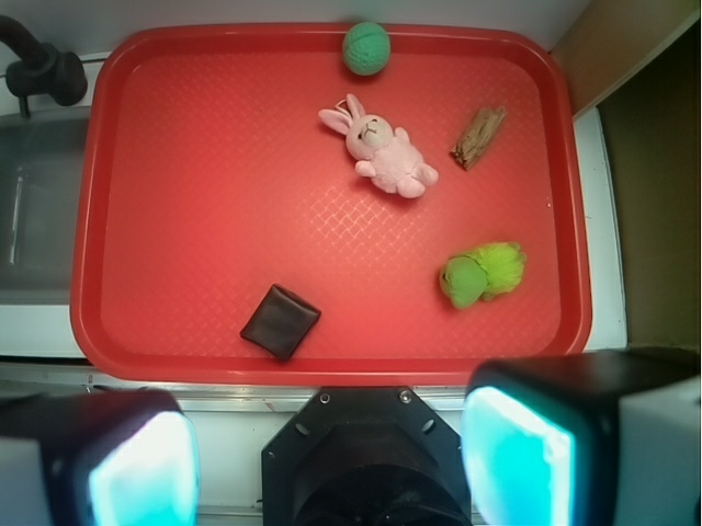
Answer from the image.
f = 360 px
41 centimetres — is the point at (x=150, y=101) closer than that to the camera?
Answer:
yep
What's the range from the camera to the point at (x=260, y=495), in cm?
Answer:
27.7
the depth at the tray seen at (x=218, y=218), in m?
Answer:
0.298
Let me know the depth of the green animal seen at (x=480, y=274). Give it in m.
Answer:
0.269
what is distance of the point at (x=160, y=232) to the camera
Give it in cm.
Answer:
29.6
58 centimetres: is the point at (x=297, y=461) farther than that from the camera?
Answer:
nope
